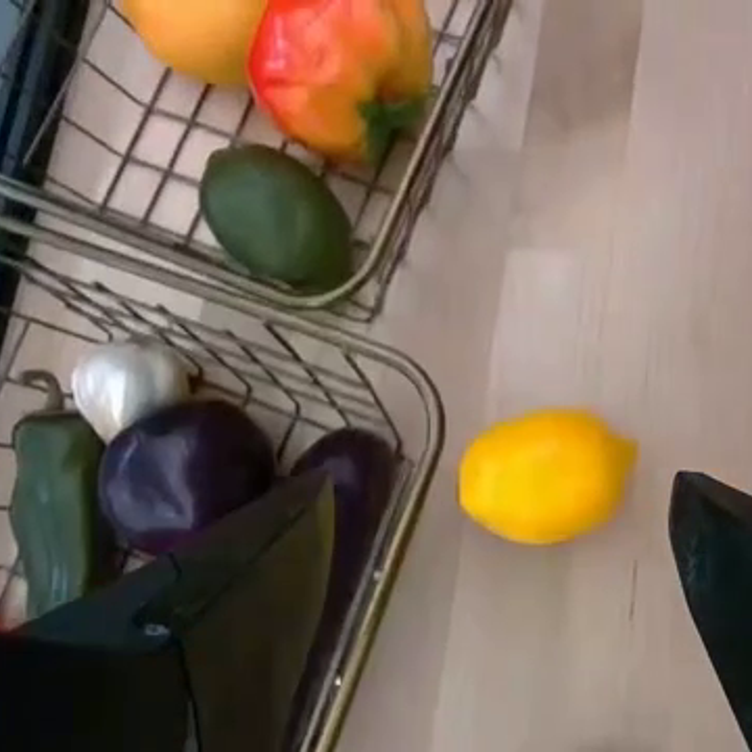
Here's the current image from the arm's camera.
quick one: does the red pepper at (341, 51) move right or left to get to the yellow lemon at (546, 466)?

right

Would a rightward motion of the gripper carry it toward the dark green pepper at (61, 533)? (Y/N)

N

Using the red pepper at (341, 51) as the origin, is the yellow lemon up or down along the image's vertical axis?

down

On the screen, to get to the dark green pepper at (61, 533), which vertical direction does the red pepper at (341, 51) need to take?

down

